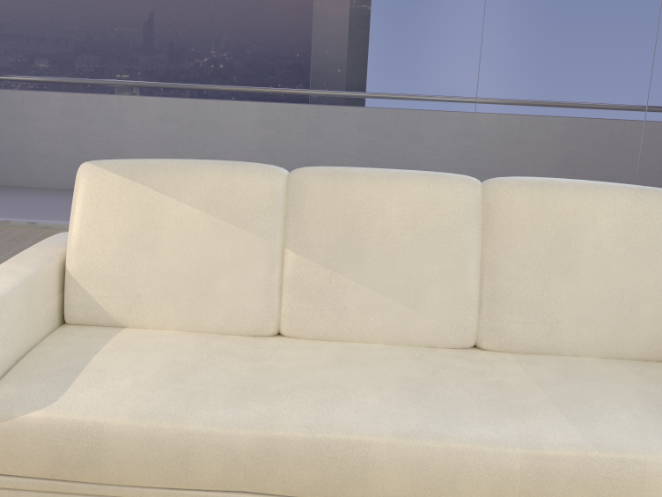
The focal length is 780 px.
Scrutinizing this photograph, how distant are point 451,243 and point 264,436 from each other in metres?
0.82

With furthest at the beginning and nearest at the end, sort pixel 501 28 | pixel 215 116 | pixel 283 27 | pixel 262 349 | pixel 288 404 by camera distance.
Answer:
pixel 283 27 > pixel 215 116 > pixel 501 28 > pixel 262 349 > pixel 288 404

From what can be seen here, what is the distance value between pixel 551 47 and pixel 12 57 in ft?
20.9

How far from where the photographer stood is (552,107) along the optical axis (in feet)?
15.2

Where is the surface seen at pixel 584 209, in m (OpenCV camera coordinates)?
(0.72, -0.11, 2.26)

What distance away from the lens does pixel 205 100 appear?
579 centimetres

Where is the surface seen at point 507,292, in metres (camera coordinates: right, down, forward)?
(0.50, 0.12, 2.24)

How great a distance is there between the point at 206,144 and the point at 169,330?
12.4 ft

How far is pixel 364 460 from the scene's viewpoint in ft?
5.72

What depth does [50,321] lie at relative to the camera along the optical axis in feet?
7.35

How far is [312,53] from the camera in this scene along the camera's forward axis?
15.1 ft

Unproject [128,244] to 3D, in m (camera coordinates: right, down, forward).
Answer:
(-0.59, -0.01, 2.26)

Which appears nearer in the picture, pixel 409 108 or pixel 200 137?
pixel 409 108

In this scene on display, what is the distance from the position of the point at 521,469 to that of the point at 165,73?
29.0 feet

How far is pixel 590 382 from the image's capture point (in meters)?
2.05

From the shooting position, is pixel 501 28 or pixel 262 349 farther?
pixel 501 28

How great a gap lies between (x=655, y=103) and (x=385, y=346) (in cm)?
317

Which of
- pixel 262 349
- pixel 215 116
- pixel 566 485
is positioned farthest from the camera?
pixel 215 116

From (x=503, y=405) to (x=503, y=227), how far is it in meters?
0.57

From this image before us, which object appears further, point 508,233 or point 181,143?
point 181,143

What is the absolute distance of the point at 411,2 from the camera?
4.53 meters

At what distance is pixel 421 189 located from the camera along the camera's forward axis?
228 cm

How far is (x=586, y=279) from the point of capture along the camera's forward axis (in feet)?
7.31
